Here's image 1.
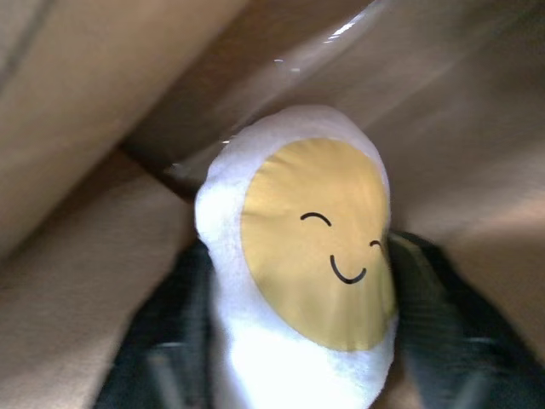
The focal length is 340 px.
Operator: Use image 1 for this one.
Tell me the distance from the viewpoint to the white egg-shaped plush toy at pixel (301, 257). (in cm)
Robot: It's 8.1 cm away.
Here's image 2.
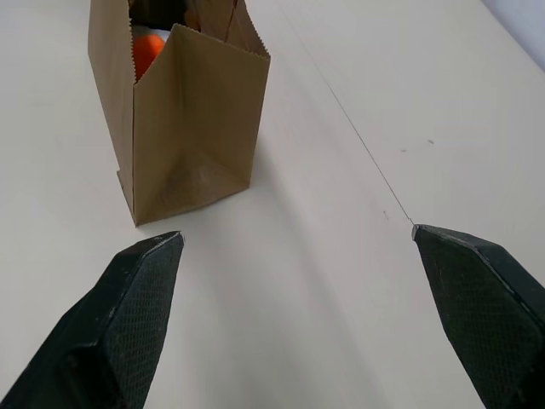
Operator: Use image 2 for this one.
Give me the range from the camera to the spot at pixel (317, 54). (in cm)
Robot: 40.4 cm.
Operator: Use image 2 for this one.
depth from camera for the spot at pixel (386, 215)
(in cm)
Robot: 32.9 cm.
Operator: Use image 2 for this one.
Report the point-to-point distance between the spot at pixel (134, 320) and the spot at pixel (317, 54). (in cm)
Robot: Best guess: 40.3 cm.
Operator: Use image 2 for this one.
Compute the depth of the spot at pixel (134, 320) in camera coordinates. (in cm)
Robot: The camera is 6.7 cm from the spot at pixel (134, 320).
